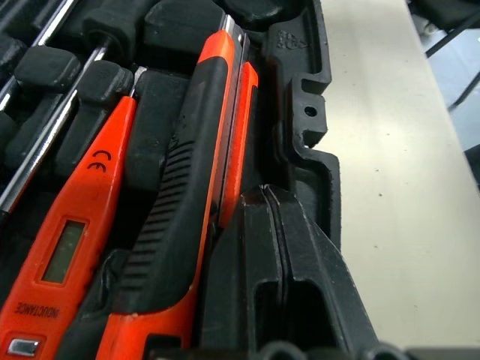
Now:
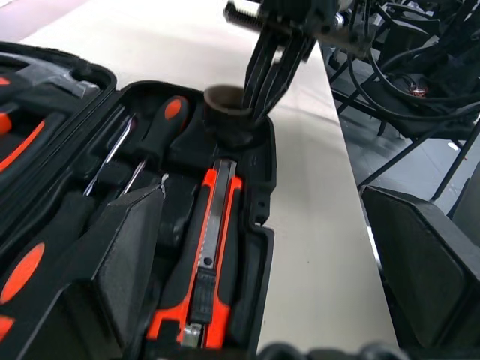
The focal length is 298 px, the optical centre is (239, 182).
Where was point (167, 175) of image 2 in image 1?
[144, 68]
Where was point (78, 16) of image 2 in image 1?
out of view
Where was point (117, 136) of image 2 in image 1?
[50, 4]
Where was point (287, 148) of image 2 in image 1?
[332, 25]
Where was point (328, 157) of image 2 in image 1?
[392, 38]
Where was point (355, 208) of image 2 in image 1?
[439, 113]
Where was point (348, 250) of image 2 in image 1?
[437, 180]
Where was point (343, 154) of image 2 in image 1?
[411, 32]
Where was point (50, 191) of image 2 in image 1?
out of view
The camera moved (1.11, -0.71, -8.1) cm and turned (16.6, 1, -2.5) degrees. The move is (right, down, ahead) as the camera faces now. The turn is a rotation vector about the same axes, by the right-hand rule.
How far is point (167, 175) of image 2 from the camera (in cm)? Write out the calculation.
In image 1: (144, 68)
Lens distortion: small
With the camera's turn undone = (144, 68) rotated by (-16.6, -1, 2.5) degrees = (148, 155)
Parallax in y = 155 - 175 = -20 px
Pixels from centre = 155 - 182 = -27 px
Depth = (focal length * move down - pixels from centre * move ahead) / parallax = (298 * (-0.71) - (-27) * (-8.1)) / (-20) = (-211.58 - 218.7) / (-20) = -430.28 / (-20) = 21.5 cm
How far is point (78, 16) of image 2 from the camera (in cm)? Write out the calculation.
In image 1: out of view, so can't triangulate
Depth ≈ 36.7 cm
